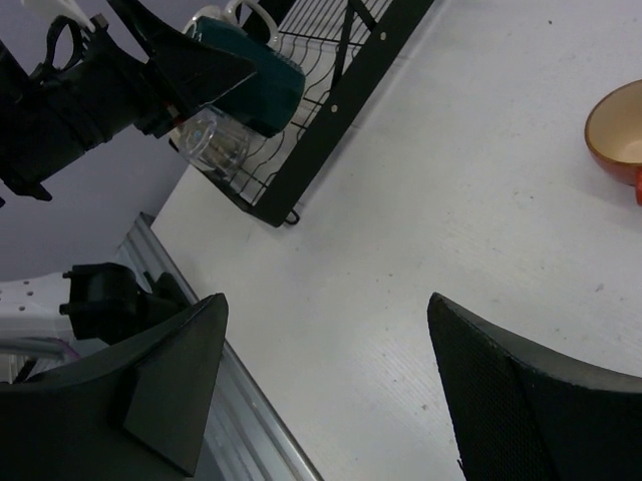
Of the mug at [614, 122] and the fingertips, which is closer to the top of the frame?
The mug at [614, 122].

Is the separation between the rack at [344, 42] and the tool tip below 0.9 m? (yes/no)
Yes.

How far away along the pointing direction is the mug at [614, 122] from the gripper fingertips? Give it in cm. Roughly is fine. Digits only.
16

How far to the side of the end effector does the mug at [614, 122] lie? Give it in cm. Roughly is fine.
20 to the right

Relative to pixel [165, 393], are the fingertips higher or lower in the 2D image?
Higher.

